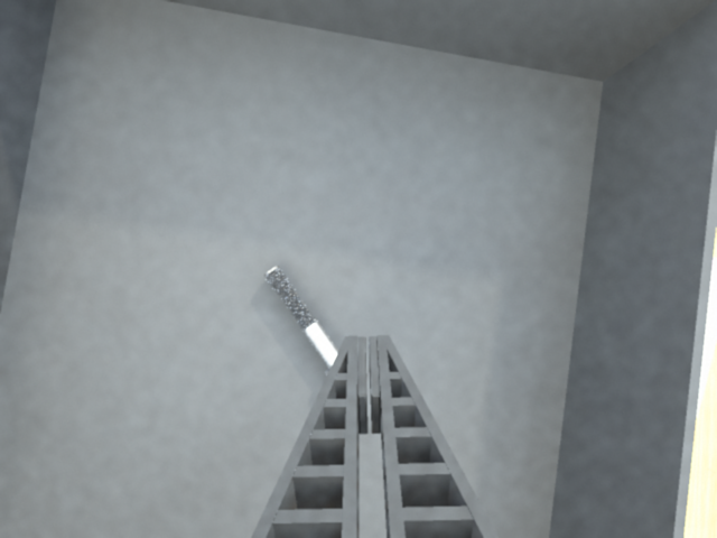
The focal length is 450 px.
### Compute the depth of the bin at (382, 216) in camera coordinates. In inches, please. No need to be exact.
8

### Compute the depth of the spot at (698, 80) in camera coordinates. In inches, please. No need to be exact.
6

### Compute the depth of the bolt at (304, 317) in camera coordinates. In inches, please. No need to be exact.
7

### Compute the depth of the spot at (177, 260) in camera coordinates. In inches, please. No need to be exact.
8

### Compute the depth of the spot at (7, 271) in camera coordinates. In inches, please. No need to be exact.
8

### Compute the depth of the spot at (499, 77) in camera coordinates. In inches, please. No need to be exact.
8

